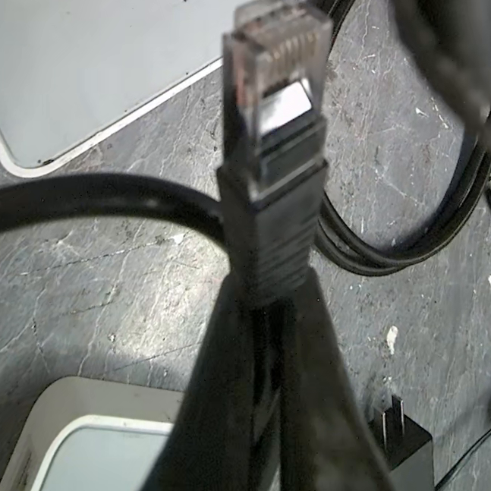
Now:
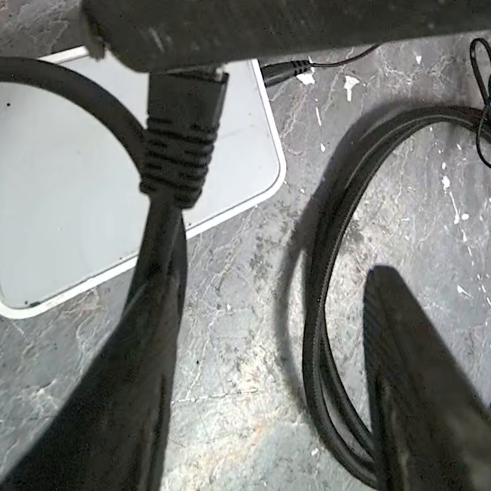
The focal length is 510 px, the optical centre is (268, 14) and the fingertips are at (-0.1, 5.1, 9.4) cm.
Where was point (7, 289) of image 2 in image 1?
[18, 150]
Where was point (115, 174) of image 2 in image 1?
[110, 32]
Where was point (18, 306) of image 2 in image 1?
[31, 165]
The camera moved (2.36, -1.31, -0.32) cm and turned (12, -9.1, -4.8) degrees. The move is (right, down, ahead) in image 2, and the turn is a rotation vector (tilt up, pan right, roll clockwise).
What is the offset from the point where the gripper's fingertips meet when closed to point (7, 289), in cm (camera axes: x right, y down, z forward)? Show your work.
Same point in image 1: (18, 150)
Lens distortion: small
Corrected for the turn = (18, 150) rotated by (-12, 9.1, 4.8) degrees = (83, 240)
Parallax in x = 83 - 7 = 76 px
Pixels from centre = 83 - 268 = -185 px
Depth = (focal length * move right - pixels from centre * move ahead) / parallax = (510 * 2.36 - (-185) * (-0.32)) / 76 = (1203.6 - 59.2) / 76 = 1144.4 / 76 = 15.1 cm
Right of the camera ≈ -7.8 cm
Down from the camera ≈ 7.7 cm
Offset = (right, down, depth) - fingertips = (-7.8, 7.7, 15.1) - (-0.1, 5.1, 9.4) = (-7.7, 2.6, 5.7) cm
Between the fingers? no
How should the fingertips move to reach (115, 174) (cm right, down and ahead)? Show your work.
Same point in image 1: (110, 32)
Lens distortion: small
Corrected for the turn = (110, 32) rotated by (-12, 9.1, 4.8) degrees = (187, 129)
Parallax in x = 187 - 115 = 72 px
Pixels from centre = 187 - 268 = -81 px
Depth = (focal length * move right - pixels from centre * move ahead) / parallax = (510 * 2.36 - (-81) * (-0.32)) / 72 = (1203.6 - 25.92) / 72 = 1177.68 / 72 = 16.4 cm
Right of the camera ≈ -5.0 cm
Down from the camera ≈ 4.8 cm
Offset = (right, down, depth) - fingertips = (-5.0, 4.8, 16.4) - (-0.1, 5.1, 9.4) = (-4.9, -0.3, 7.0) cm
Between the fingers? no
